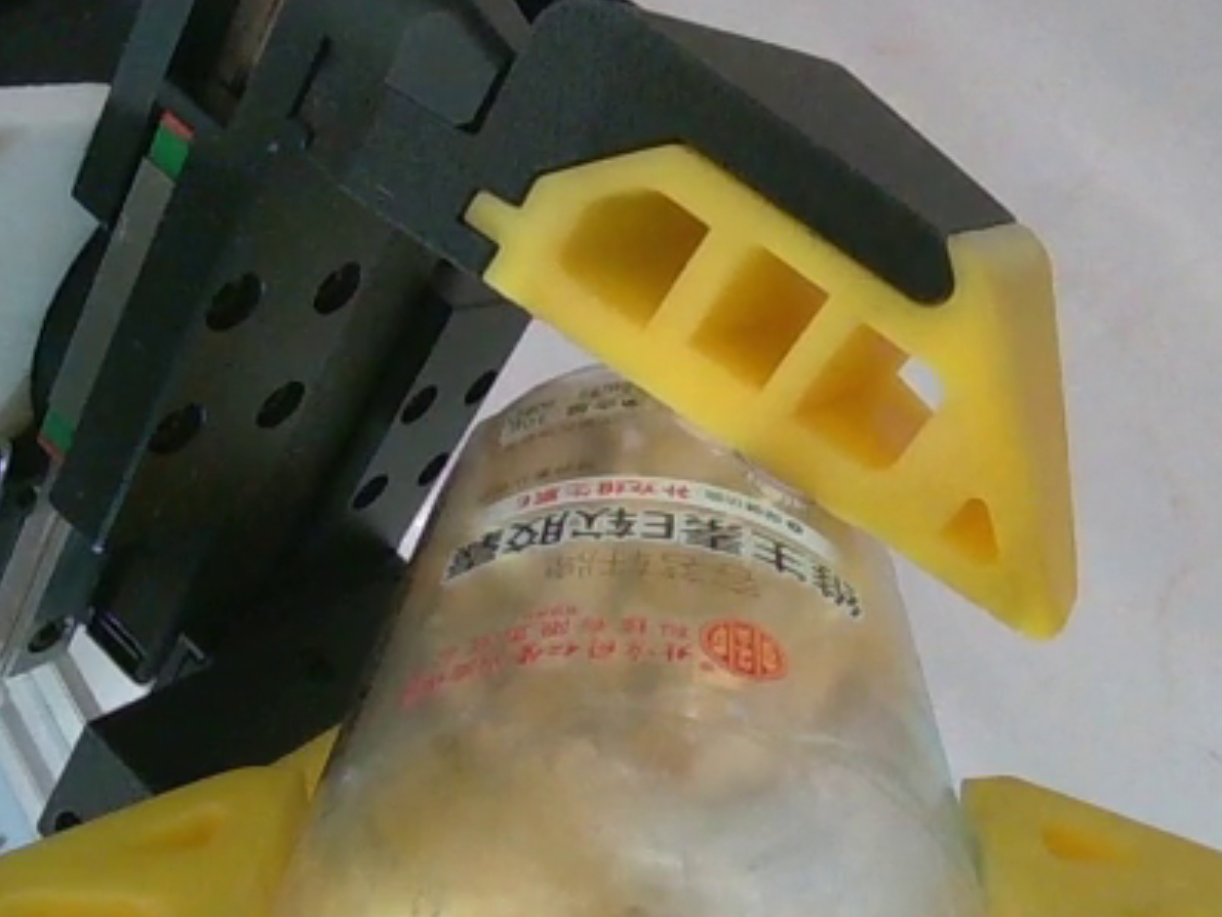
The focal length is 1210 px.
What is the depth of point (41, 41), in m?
0.138
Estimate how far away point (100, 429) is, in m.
0.121
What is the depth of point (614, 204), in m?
0.100
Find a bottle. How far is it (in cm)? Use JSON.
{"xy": [629, 881], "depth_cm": 6.5}
